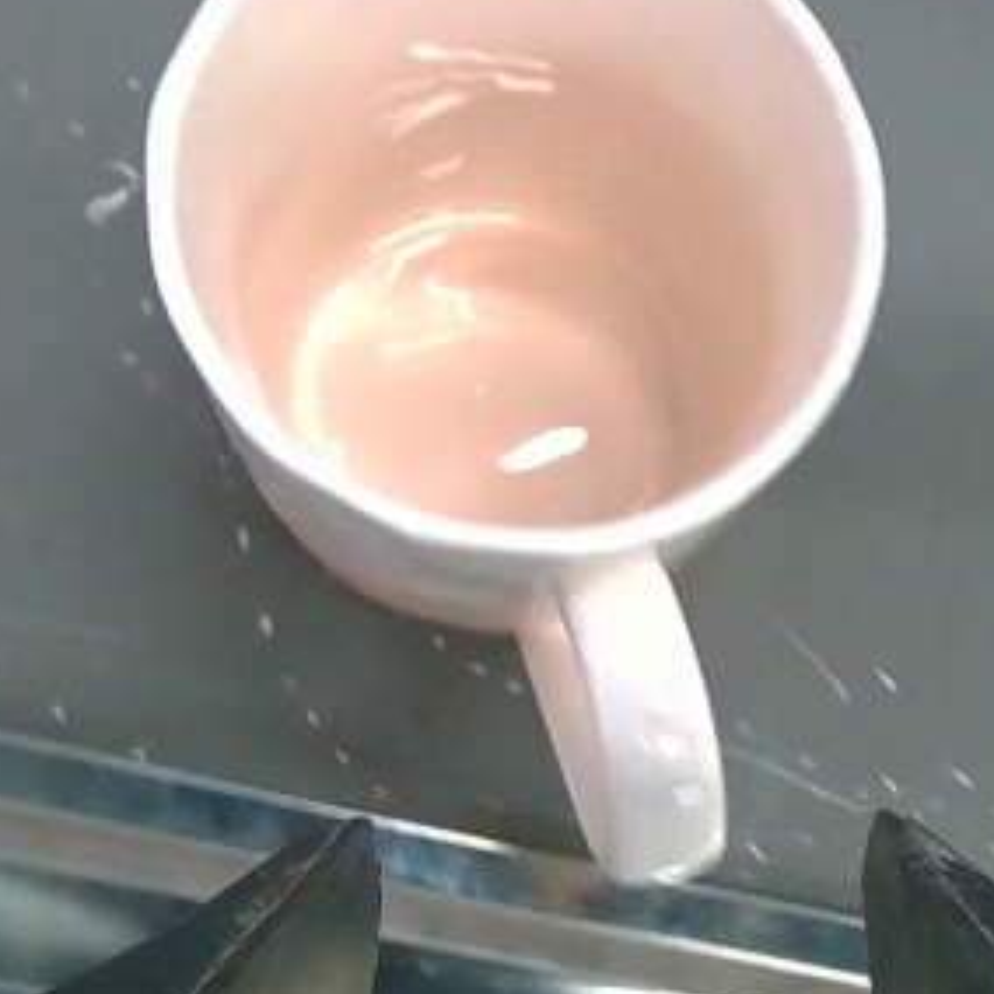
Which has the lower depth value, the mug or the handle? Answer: The handle, it seems.
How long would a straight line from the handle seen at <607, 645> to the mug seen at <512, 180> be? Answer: Estimated: 98 millimeters.
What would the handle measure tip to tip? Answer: About 39 millimeters, I think.
